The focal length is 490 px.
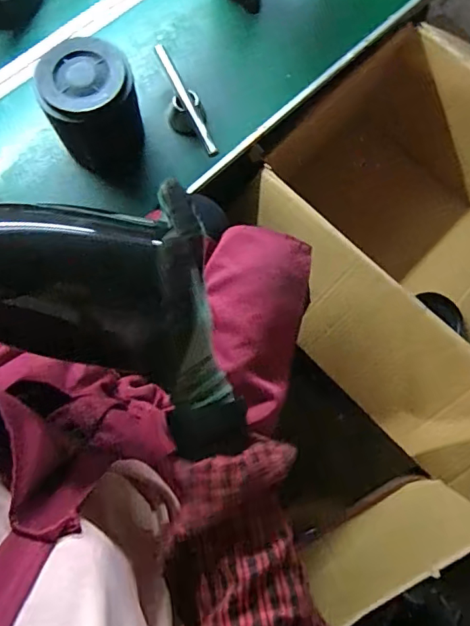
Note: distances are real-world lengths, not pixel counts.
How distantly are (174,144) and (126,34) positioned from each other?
223 mm

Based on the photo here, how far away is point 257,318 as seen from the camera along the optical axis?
60.9 centimetres

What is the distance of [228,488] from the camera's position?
37.8 centimetres

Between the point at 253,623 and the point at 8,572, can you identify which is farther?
the point at 253,623

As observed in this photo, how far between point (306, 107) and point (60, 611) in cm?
76.4

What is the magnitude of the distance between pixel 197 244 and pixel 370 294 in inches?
17.73

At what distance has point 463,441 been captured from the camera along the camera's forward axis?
0.811 m

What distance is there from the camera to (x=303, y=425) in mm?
1544

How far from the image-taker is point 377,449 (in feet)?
4.753

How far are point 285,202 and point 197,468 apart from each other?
1.612 ft

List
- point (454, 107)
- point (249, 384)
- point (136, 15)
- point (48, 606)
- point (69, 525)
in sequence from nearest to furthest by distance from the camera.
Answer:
point (48, 606), point (69, 525), point (249, 384), point (136, 15), point (454, 107)

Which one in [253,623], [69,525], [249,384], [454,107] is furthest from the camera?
[454,107]

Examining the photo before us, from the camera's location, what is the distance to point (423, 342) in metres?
0.782

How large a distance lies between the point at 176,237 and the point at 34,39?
58.9 cm

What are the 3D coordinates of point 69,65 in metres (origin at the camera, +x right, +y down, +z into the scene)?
(-0.208, -0.310, 0.547)

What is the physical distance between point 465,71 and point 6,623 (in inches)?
37.48

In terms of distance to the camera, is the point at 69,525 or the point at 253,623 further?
the point at 253,623

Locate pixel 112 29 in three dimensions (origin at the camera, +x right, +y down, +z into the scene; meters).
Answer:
(-0.210, -0.483, 0.734)

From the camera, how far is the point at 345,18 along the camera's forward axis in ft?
2.506

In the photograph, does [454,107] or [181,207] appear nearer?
[181,207]

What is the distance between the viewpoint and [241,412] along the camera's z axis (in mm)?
624

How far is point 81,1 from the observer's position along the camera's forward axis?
2.508 feet

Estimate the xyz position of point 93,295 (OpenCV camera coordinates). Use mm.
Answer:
(-112, -18, 391)
